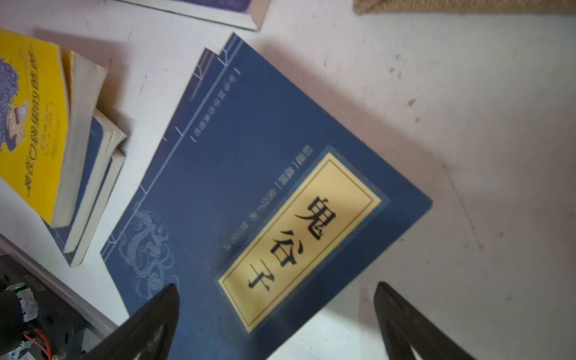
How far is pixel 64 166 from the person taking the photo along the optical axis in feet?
0.57

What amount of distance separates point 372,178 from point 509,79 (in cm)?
7.9

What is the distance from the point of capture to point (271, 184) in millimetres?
111

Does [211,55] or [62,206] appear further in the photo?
[62,206]

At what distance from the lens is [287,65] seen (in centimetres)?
13.5

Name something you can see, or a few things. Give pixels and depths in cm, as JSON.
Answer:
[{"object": "yellow title label", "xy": [299, 240], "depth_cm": 10.4}]

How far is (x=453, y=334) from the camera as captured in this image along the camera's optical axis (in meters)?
0.10

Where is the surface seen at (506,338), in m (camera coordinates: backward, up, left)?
(-0.095, -0.070, -0.108)

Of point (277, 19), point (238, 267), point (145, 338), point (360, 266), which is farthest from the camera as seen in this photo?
point (277, 19)

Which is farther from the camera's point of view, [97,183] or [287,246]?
[97,183]

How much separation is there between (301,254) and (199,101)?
109mm

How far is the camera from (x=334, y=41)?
0.12 m

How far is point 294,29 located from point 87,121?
18.8 cm

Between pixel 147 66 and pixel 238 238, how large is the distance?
6.83 inches

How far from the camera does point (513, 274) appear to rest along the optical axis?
94 millimetres

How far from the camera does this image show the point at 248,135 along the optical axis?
0.12m

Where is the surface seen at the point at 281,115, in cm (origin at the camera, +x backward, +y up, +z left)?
(-11.0, 3.3, -0.2)

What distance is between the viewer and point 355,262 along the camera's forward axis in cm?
9.4
